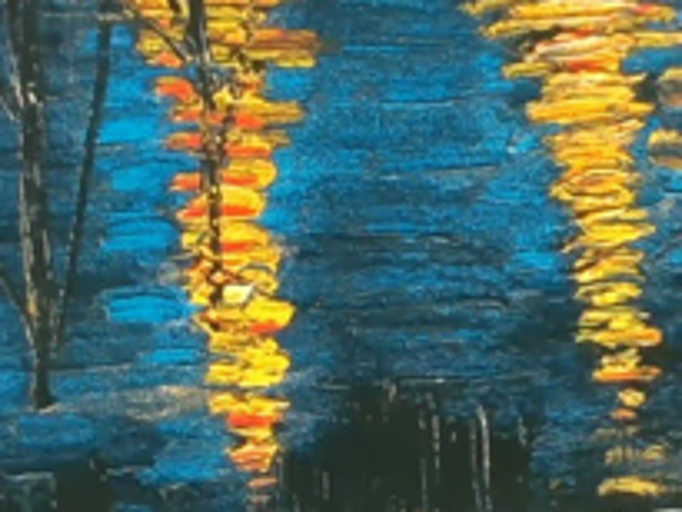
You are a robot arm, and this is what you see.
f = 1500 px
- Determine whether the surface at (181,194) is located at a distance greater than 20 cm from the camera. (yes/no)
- Yes
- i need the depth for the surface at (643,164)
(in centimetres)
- 44.6 cm
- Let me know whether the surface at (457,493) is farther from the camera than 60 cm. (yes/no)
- No
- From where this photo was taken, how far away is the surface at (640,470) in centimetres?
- 44.2 cm
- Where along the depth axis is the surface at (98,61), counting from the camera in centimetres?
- 44.9 cm
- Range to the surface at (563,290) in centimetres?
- 44.5 cm
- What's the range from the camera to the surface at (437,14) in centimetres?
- 44.8 cm
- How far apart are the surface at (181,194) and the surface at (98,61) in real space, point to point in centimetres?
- 4.6 cm
